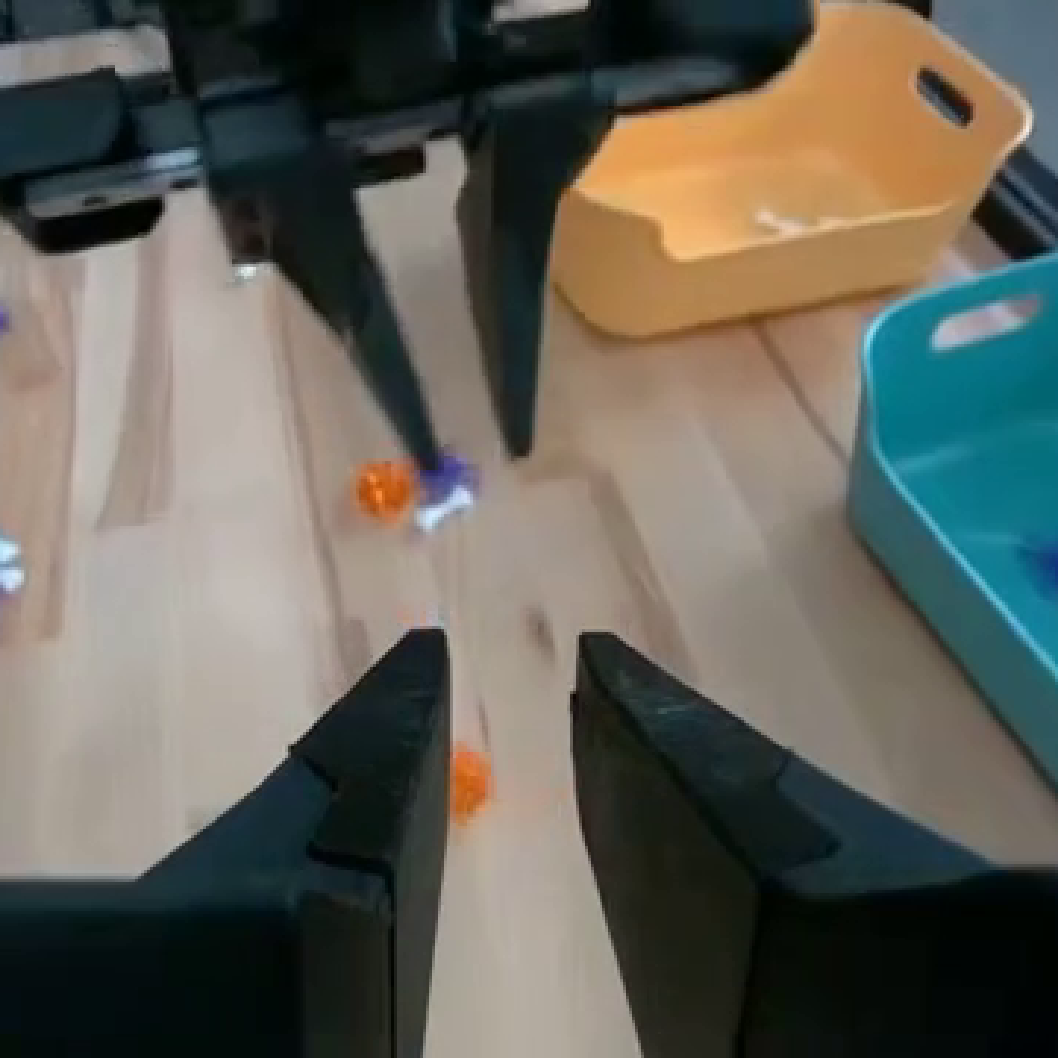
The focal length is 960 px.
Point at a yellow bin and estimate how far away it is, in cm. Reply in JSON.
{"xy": [774, 201], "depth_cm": 48.9}
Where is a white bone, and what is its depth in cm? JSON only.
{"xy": [4, 548], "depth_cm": 37.6}
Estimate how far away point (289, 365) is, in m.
0.438
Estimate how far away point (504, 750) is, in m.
0.311
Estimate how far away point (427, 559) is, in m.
0.363
